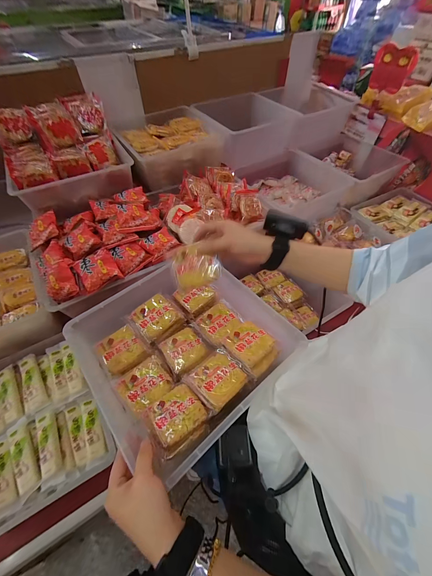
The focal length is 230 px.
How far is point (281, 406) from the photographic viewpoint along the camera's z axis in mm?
293

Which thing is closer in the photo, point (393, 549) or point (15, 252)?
point (393, 549)

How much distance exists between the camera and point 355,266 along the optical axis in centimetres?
36.6

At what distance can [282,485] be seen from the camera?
0.28 meters

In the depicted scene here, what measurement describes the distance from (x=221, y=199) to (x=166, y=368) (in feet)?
1.62

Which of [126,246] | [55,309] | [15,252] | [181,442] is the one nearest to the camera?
[181,442]

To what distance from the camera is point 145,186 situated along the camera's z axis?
0.75m

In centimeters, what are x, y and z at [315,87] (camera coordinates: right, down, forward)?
(44.8, -89.8, 105.3)

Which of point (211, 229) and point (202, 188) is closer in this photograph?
point (211, 229)

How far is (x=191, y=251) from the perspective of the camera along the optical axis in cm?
38.5

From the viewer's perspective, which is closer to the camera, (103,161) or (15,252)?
(15,252)

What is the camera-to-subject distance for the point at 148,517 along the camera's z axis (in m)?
0.23

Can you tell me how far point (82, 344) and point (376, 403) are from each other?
417mm

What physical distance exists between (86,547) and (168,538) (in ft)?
3.63

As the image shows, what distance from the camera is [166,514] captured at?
0.23 meters

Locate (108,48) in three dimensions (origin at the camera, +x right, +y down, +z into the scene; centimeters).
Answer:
(-83.6, -185.7, 182.6)

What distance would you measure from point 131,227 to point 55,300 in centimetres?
22.7

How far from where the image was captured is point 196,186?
69.0 centimetres

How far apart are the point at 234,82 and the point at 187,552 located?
140.5 cm

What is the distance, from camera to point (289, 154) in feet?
2.97

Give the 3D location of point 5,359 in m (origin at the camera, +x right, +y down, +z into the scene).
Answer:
(-0.458, 0.156, 0.509)

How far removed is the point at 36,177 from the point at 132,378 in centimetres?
51.8

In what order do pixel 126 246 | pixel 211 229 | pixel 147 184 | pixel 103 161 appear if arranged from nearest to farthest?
pixel 211 229 → pixel 126 246 → pixel 103 161 → pixel 147 184
